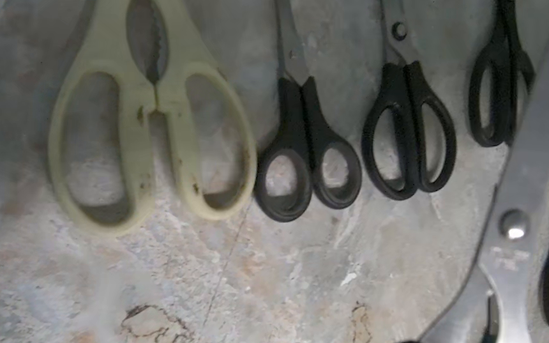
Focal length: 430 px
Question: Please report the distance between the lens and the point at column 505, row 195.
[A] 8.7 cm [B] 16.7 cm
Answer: A

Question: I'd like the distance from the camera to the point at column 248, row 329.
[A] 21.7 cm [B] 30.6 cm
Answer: A

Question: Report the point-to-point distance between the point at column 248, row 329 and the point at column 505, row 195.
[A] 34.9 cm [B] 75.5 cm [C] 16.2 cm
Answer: C

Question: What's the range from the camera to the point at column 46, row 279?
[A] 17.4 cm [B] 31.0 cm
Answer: A

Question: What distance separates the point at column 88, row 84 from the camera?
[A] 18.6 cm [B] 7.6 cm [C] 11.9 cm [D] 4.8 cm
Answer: A

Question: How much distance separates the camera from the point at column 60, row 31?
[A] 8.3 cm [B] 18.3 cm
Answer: B

